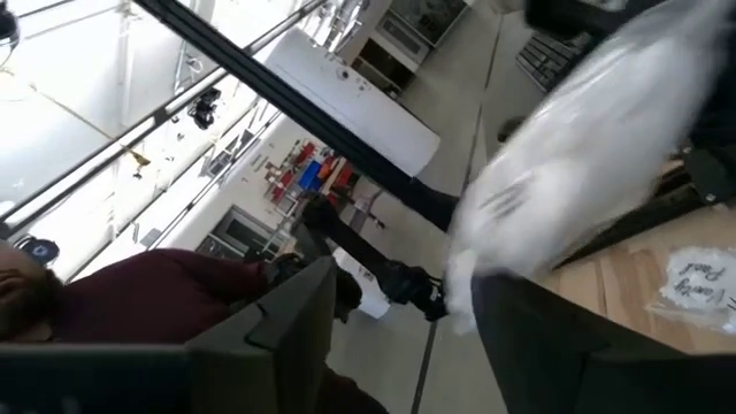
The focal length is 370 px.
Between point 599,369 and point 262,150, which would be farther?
point 262,150

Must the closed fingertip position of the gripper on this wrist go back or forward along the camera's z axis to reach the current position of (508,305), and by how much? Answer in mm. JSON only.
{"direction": "back", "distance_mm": 26}

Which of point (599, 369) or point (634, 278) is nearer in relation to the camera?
point (599, 369)

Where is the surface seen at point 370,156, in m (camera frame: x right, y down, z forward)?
(0.005, -0.084, 0.616)

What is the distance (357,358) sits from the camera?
3.038 m

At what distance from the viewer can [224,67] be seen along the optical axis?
1.870 feet

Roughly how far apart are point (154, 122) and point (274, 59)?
1605mm

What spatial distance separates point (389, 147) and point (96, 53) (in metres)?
2.741

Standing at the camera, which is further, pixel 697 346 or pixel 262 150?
pixel 262 150

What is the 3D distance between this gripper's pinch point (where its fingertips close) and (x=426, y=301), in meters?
0.779

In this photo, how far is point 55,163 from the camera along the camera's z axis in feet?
10.022

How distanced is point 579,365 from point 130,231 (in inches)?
210.49

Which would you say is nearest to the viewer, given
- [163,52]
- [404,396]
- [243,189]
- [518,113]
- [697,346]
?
[697,346]

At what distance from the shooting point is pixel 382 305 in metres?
3.099

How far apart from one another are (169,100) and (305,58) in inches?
63.98

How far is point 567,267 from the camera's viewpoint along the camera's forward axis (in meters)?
0.630

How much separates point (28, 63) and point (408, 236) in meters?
3.139

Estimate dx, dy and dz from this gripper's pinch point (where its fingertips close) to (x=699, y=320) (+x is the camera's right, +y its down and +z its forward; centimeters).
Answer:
(35.3, 10.5, 29.6)

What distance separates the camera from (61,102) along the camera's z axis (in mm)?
2801

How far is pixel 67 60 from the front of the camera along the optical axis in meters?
2.665

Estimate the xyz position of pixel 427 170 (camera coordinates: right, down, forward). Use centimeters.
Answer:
(68.2, -42.6, 429.1)

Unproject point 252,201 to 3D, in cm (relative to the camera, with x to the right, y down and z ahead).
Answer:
(-153.2, -7.9, 494.0)

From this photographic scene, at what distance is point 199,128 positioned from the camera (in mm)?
4613

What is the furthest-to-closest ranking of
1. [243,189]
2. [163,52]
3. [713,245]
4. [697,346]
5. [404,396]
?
1. [243,189]
2. [163,52]
3. [404,396]
4. [713,245]
5. [697,346]

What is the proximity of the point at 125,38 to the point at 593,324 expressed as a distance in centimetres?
388.3

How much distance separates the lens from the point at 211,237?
4744mm

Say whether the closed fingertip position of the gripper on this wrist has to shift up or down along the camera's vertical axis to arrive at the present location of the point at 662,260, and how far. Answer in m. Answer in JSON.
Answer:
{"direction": "down", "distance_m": 0.052}
